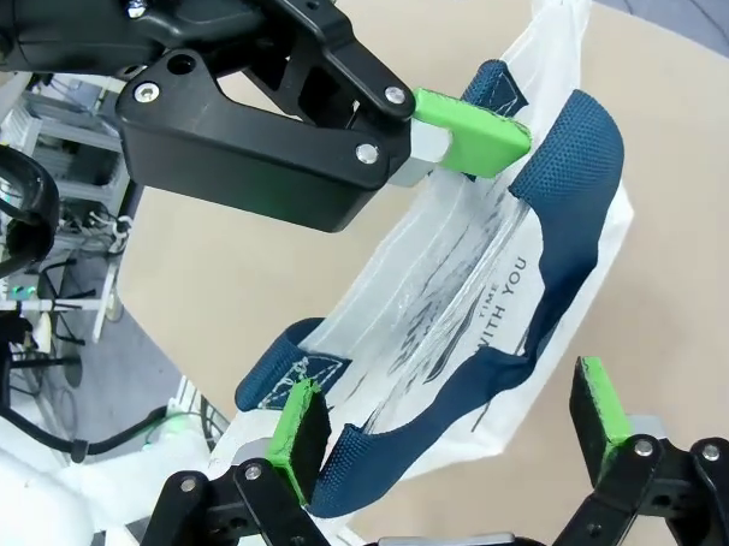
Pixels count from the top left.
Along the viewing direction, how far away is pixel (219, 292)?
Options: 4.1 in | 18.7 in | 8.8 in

18.7 in

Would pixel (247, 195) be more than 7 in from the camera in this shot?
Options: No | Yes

No

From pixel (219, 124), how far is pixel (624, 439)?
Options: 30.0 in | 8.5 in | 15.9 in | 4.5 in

4.5 in

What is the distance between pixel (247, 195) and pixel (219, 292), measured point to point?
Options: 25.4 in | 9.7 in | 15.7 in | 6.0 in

15.7 in

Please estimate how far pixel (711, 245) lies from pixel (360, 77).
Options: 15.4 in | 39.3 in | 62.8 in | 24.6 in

15.4 in

